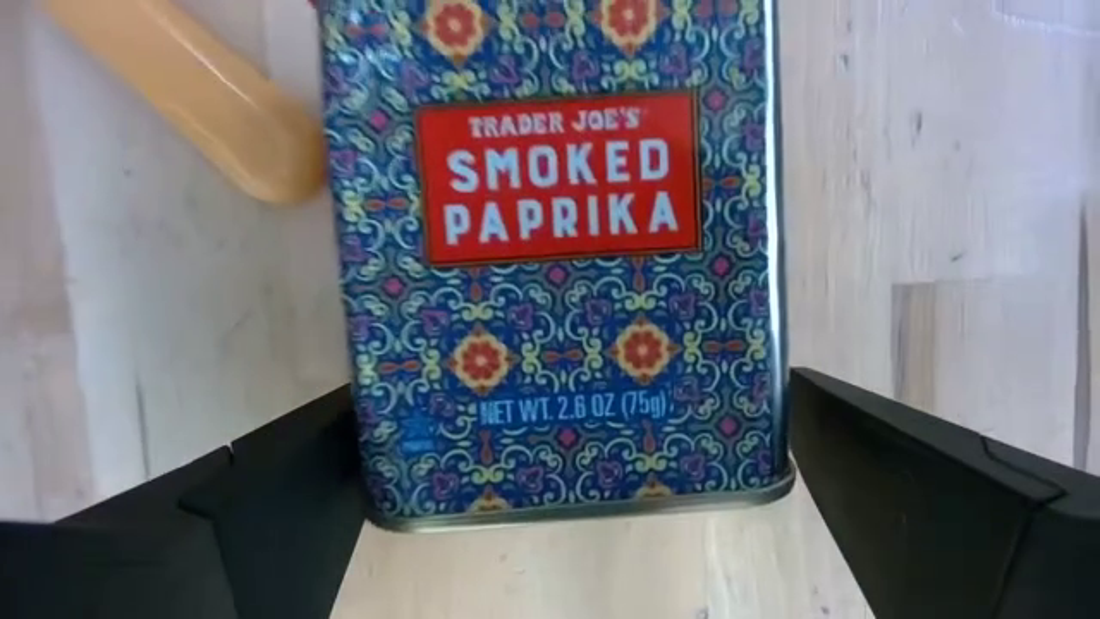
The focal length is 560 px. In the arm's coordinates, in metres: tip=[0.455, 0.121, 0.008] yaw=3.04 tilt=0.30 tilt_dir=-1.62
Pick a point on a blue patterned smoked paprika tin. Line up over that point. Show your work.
Blue patterned smoked paprika tin: at (559, 258)
Where the gripper would land: (601, 400)
Gap right in the image: about -0.009 m
Gap up in the image: about 0.026 m
Image right, in the arm's axes = (cos(yaw), sin(yaw)) = (cos(3.04), sin(3.04)) = (-0.995, 0.101)
Image up, in the arm's axes = (-sin(yaw), cos(yaw)) = (-0.101, -0.995)
Move = gap right * image right + gap up * image up = -0.009 * (-0.995, 0.101) + 0.026 * (-0.101, -0.995) = (0.006, -0.027) m
Target = tip + move = (0.455, 0.121) + (0.006, -0.027) = (0.461, 0.094) m
Distance to move = sqrt(0.006^2 + (-0.027)^2) = 0.028 m
Lined up before the move (within 0.02 m)? 0.028 >= 0.02, so no
